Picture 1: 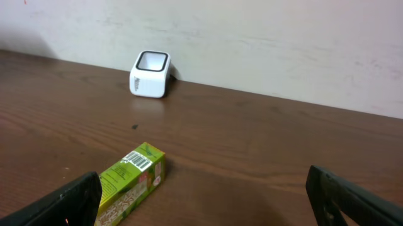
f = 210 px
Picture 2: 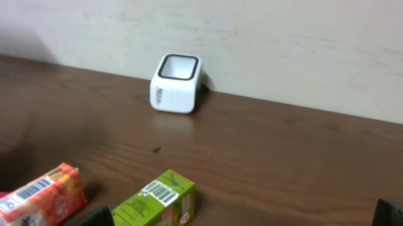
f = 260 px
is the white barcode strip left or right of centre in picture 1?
left
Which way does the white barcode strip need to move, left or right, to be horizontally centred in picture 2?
right
